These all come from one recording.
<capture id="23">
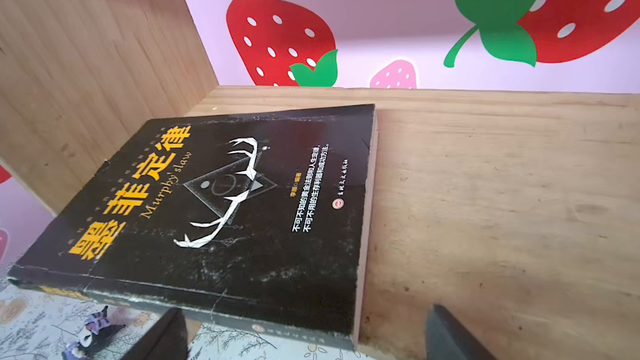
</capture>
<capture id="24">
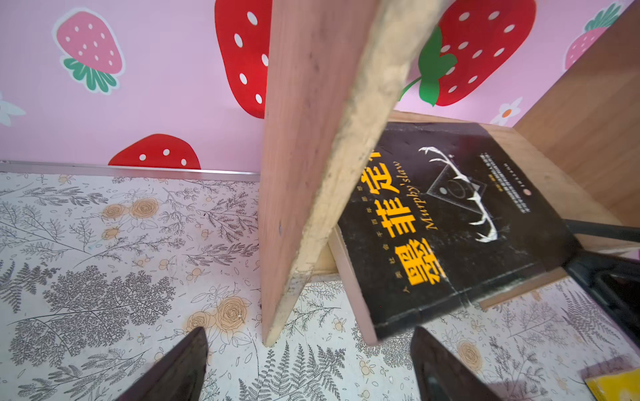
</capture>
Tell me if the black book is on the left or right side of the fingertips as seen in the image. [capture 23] Left
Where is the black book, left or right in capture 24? Right
